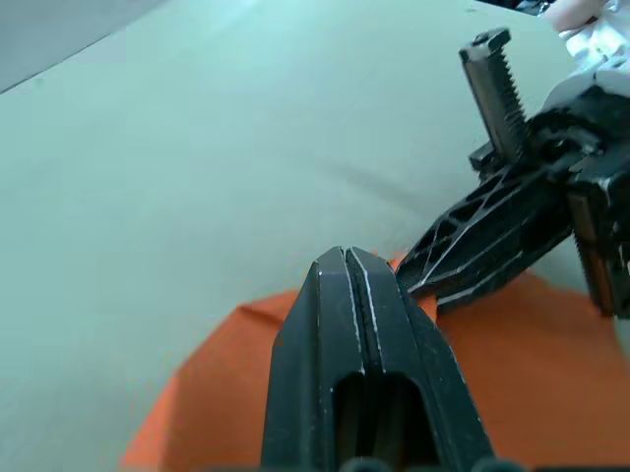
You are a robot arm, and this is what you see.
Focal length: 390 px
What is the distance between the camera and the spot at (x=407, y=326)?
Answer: 6.5 centimeters.
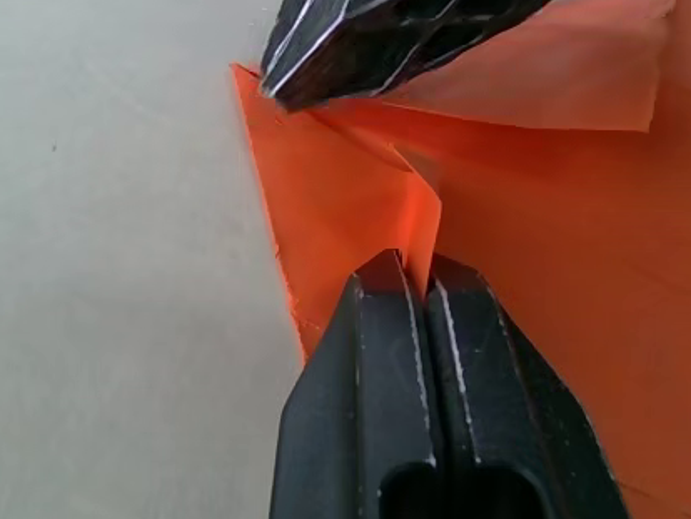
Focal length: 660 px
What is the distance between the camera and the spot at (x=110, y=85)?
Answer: 14.6 centimeters.
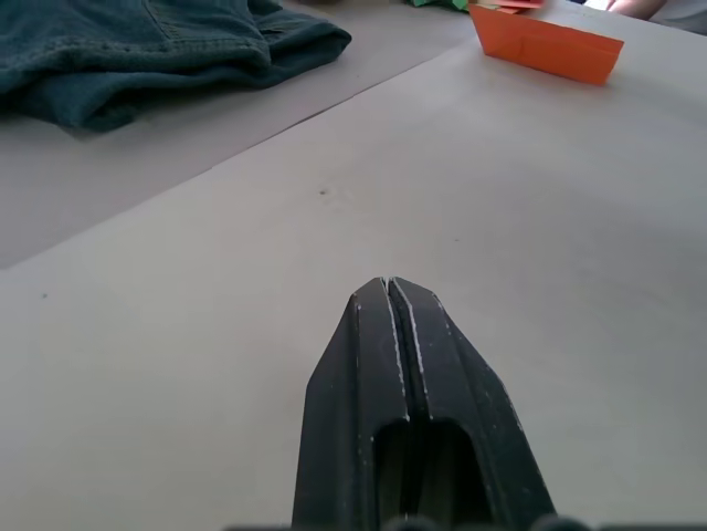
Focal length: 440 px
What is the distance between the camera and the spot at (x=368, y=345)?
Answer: 6.7 centimeters.
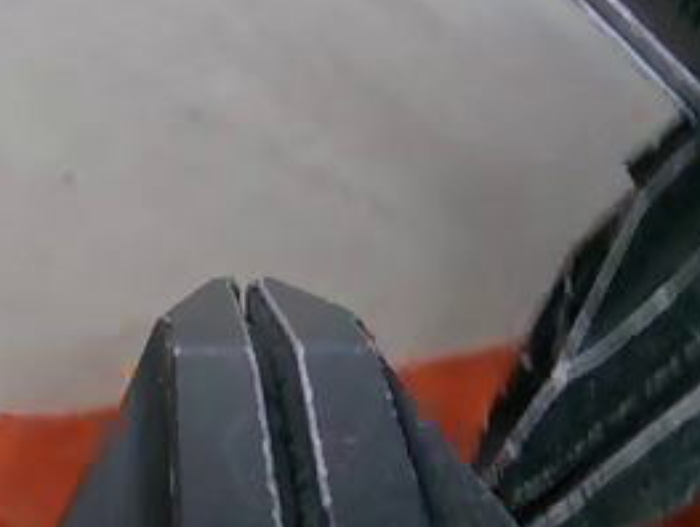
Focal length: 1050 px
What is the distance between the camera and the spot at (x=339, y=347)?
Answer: 7.7 centimeters.
